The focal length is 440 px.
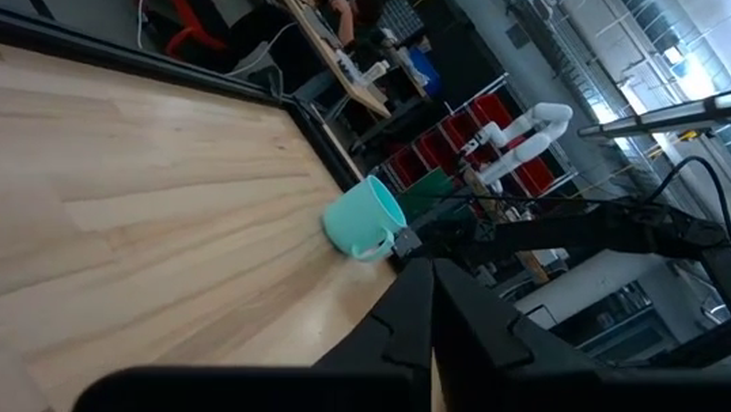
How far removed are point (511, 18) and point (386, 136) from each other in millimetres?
1831

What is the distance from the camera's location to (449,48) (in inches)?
180.78

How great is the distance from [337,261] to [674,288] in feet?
16.371

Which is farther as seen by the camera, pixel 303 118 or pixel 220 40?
pixel 220 40

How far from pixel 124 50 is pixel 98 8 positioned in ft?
7.969

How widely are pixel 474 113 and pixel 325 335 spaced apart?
4251mm

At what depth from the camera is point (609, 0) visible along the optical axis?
381.5cm

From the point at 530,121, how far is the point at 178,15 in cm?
231.7

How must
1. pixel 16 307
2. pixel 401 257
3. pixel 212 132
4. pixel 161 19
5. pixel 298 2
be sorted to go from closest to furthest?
pixel 16 307, pixel 212 132, pixel 401 257, pixel 298 2, pixel 161 19

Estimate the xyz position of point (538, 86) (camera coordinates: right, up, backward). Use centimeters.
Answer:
(183.0, 126.2, -453.2)

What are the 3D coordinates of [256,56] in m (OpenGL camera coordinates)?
(-0.701, 0.963, -2.868)

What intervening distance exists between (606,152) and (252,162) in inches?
185.77

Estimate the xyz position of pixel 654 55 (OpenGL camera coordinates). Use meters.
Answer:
(2.474, 1.293, -3.599)

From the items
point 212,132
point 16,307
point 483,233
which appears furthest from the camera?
point 483,233

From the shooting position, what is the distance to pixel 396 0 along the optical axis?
183.63 inches

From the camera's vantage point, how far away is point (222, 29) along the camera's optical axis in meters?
2.910

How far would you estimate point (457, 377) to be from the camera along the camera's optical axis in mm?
77

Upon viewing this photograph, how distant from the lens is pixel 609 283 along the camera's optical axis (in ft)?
14.503

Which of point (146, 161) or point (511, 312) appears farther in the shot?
point (146, 161)

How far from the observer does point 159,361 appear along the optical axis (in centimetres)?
27.2

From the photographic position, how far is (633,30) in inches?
144.77

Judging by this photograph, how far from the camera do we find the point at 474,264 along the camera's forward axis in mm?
734

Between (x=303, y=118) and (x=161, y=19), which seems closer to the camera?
(x=303, y=118)
